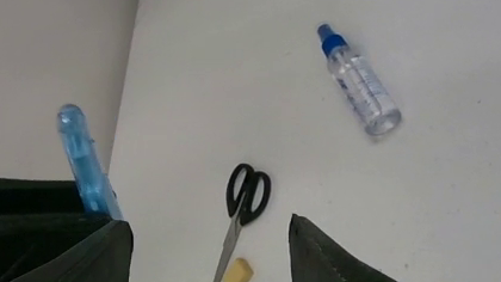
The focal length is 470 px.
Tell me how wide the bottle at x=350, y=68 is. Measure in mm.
~30 mm
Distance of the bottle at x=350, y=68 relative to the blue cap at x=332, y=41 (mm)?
~33 mm
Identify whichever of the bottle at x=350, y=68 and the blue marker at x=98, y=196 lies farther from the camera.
The bottle
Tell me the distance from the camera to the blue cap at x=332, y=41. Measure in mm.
~432 mm
